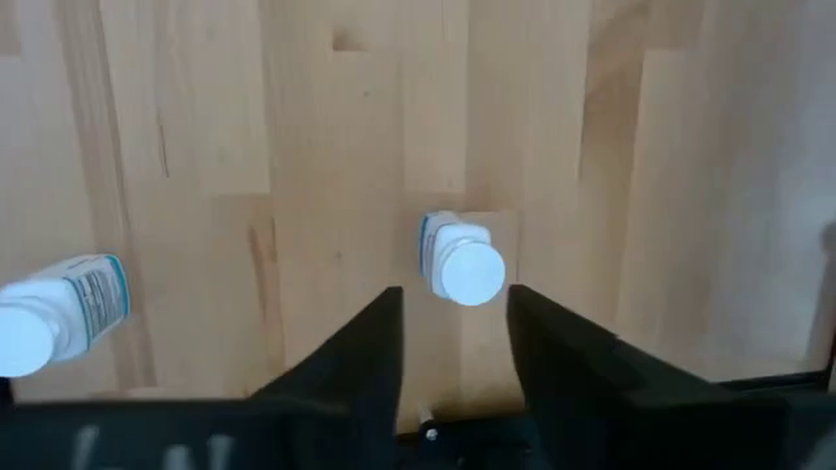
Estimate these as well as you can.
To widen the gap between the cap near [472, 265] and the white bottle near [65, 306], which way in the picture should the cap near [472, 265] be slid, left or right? right
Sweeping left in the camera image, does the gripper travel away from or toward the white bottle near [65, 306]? toward
